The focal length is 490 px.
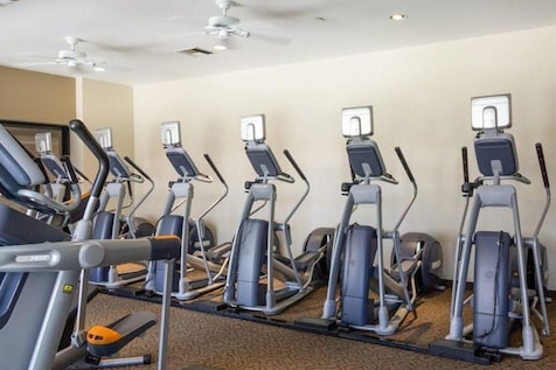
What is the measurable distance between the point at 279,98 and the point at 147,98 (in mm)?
2787

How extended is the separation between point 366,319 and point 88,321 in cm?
263

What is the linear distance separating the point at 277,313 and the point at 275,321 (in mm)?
289

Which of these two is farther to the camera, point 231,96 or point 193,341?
point 231,96

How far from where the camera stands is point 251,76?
7324 millimetres

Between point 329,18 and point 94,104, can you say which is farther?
point 94,104

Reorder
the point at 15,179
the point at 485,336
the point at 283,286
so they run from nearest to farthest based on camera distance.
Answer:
the point at 15,179 → the point at 485,336 → the point at 283,286

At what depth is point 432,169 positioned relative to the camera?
5790 millimetres

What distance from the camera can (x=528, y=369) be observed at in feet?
11.1

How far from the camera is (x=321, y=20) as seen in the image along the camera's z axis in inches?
193

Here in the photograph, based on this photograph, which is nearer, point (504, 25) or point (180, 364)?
point (180, 364)

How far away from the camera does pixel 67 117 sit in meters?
8.06

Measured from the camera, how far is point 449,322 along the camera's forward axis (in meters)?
4.42

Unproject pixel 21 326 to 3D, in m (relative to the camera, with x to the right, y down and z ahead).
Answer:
(-1.11, 0.61, 2.25)

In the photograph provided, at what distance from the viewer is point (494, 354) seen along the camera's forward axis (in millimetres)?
3543

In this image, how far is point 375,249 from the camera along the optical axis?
14.4ft

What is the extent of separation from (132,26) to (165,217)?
2161 mm

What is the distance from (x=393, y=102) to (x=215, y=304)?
320 centimetres

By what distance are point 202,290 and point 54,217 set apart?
116 inches

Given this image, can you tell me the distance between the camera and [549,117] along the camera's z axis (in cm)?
504

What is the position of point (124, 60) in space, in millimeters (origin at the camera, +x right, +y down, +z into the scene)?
(-2061, -1689, 6792)

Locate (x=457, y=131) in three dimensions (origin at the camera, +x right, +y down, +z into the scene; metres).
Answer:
(2.08, -0.62, 5.59)

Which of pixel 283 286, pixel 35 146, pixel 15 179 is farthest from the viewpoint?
pixel 35 146
